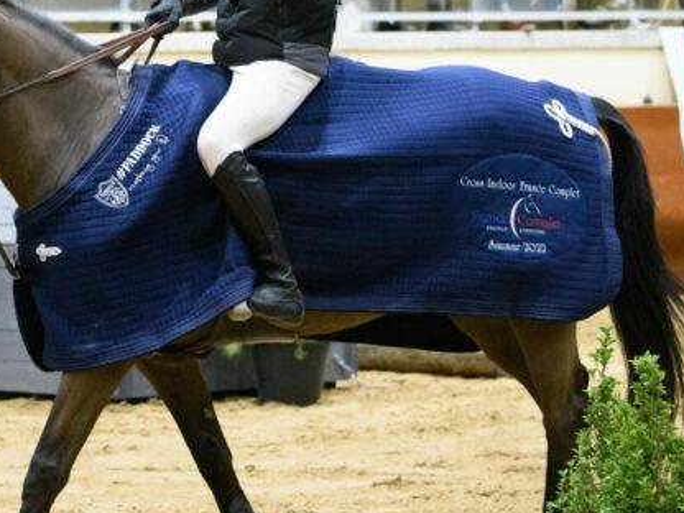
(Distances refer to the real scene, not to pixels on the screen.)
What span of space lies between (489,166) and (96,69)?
122 cm

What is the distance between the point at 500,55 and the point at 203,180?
816 cm

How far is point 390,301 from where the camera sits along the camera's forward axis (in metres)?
6.18

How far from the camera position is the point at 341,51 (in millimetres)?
13003

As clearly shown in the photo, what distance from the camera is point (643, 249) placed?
6760 millimetres

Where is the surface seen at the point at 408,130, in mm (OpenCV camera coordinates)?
(200, -378, 6261)

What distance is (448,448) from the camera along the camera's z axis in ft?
29.8

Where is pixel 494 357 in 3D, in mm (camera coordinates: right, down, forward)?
(481, 320, 6627)

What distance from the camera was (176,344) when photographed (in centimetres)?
599

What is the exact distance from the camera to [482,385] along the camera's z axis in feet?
36.5

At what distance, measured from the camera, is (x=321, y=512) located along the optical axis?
7.66m

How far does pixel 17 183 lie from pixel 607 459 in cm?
199

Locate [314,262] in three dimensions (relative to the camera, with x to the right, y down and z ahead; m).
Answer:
(-0.08, 0.02, 6.11)

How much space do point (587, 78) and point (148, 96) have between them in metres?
8.63

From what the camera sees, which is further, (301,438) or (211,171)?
(301,438)

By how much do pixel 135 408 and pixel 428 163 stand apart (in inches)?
173

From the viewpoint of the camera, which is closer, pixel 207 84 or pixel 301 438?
pixel 207 84

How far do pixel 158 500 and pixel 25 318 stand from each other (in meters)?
2.11

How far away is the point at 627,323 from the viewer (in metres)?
6.70

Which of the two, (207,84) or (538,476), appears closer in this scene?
(207,84)

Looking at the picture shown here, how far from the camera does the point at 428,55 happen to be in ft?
44.2
